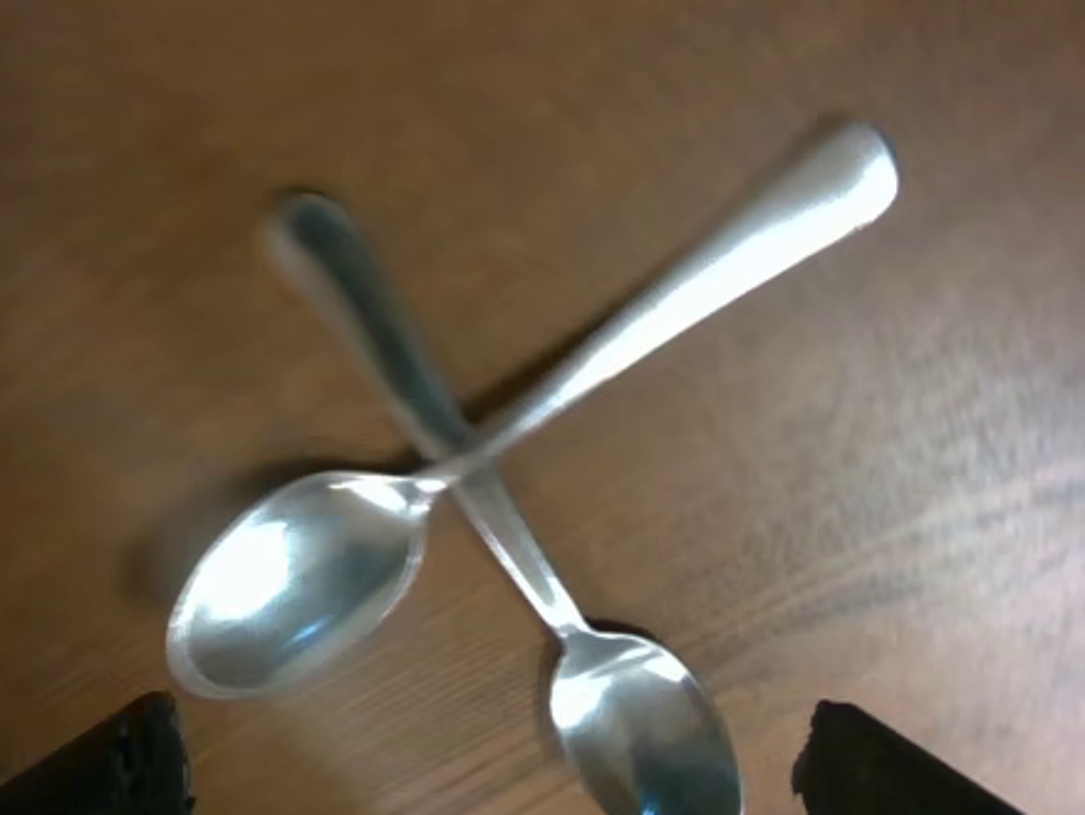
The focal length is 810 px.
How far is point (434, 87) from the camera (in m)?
0.17
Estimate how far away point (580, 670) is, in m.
0.21
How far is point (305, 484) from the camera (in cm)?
18.5
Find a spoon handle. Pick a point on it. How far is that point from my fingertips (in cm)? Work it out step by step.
Where the fingertips would meet: at (491, 738), depth ≈ 9.5 cm
Spoon handle: at (823, 199), depth ≈ 17.6 cm
Ahead = object depth - fingertip depth = 17.6 - 9.5 = 8.1 cm
Right of the fingertips ≈ 7.3 cm
Down from the fingertips ≈ -8.8 cm
Straight-line distance = √(ahead² + right² + down²) = √(8.1² + 7.3² + (-8.8)²) = 14.0 cm
